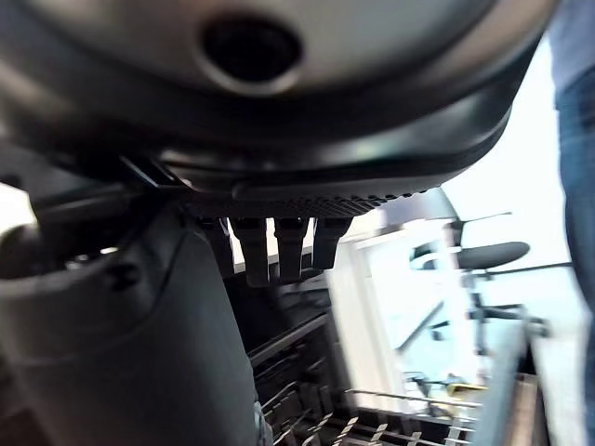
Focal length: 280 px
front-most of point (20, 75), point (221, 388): Point (20, 75).
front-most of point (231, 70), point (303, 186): Point (231, 70).
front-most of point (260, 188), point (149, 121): Point (149, 121).
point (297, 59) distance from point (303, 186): 1.4 inches.
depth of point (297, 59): 1.6 inches.
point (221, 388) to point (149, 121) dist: 2.1 inches.
